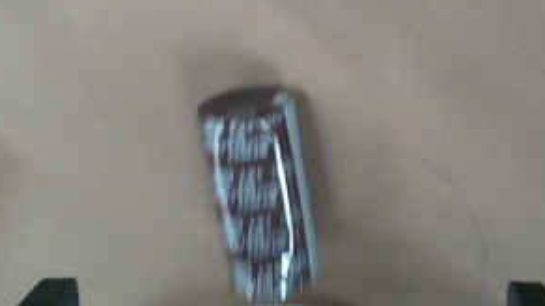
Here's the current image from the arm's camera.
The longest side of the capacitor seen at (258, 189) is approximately 6.7 centimeters.
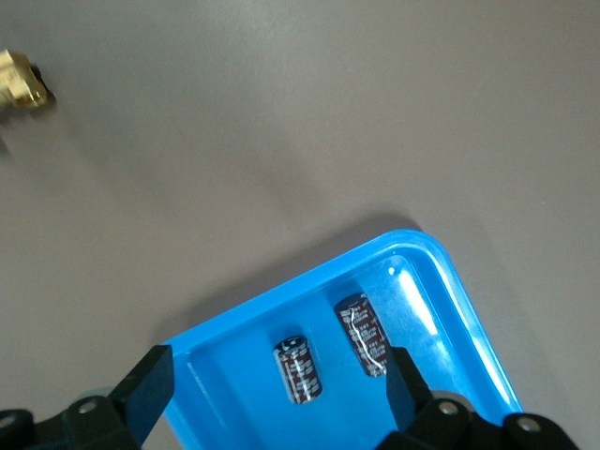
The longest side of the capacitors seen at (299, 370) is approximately 5.0 centimeters.
